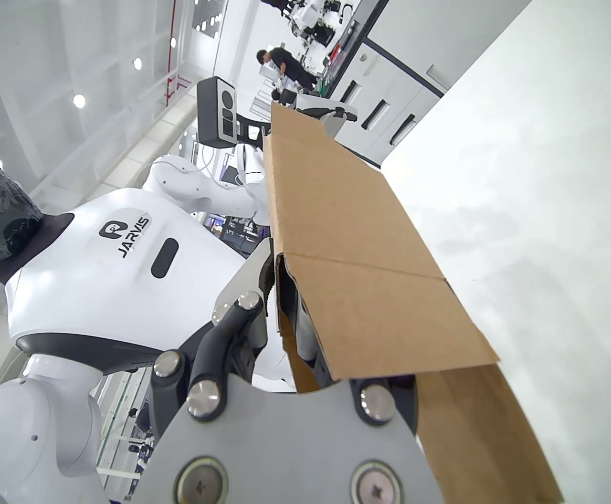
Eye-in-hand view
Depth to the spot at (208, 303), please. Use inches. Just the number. 14.1
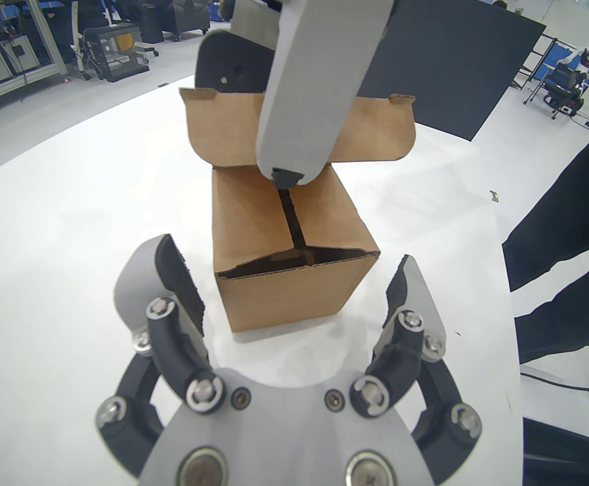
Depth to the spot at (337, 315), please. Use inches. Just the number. 6.8
